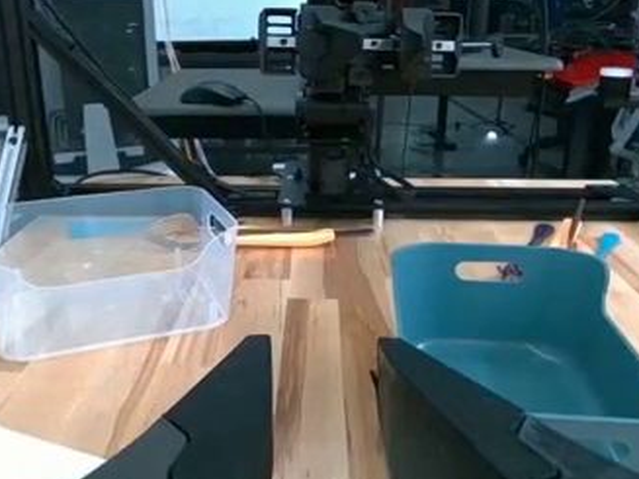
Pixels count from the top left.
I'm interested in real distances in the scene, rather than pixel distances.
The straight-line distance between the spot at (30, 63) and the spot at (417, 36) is 436 mm.
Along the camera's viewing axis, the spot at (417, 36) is 525 mm out.
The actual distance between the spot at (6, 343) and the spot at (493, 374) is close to 342 mm.
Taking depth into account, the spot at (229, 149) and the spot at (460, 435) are 1125 mm apart.
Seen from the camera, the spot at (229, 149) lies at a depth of 1165 mm.
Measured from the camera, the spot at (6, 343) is 439 mm away.
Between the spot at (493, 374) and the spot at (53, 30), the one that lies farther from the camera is the spot at (53, 30).
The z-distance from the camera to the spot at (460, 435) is 71 mm.
